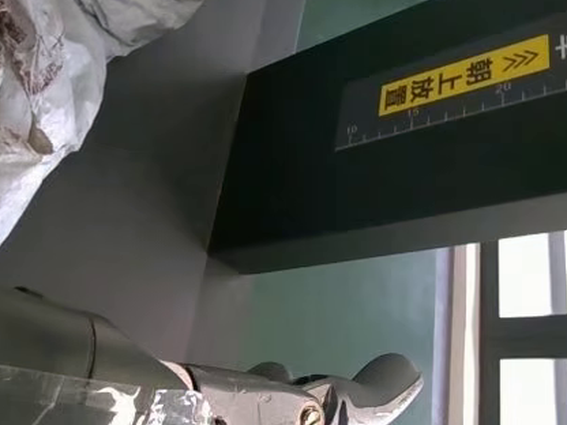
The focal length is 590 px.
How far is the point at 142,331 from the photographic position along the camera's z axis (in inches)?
12.17

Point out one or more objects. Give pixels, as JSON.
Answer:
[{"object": "parcel", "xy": [7, 86]}]

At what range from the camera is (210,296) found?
35.1 cm

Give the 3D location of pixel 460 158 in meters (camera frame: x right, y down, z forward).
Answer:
(0.079, -0.024, 0.266)

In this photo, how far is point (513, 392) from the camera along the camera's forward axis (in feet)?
6.17

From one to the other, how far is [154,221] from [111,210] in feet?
0.09

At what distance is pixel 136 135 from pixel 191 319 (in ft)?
0.36

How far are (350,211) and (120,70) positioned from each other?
14.8 cm

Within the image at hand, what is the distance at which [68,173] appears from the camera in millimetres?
286

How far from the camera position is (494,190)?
249mm

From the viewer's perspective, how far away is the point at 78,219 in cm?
28.7

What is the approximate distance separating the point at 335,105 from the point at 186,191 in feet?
0.33

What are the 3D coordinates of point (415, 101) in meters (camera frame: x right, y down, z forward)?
(0.066, -0.056, 0.296)

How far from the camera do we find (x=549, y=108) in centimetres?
24.7

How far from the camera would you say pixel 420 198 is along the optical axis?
271 millimetres
